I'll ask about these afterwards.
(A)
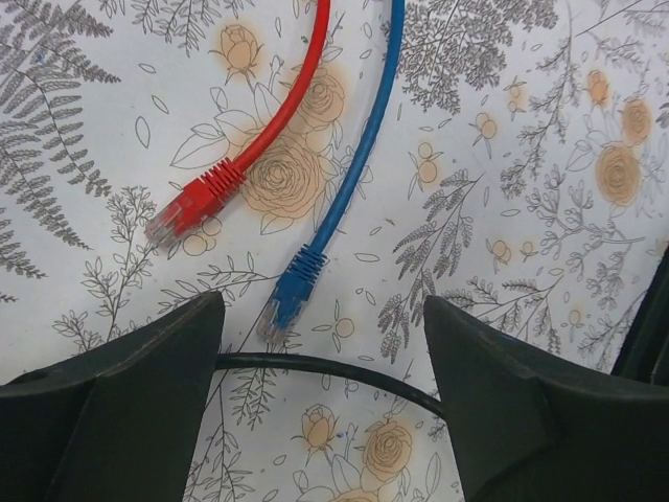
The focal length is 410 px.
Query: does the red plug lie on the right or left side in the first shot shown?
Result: left
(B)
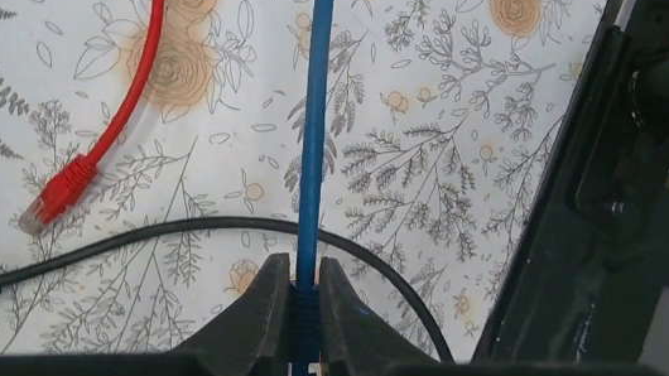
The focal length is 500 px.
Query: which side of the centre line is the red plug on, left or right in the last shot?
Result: left
